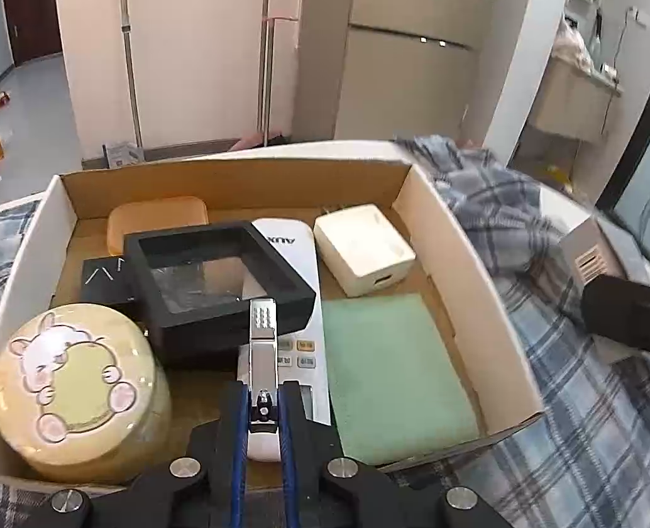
Prompt: Compute the depth of the round yellow tin @ (77,384) in camera coordinates.
Response: ~0.108 meters

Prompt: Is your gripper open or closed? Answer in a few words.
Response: It looks closed

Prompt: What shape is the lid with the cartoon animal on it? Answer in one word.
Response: Round

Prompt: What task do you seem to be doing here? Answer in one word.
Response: Sorting

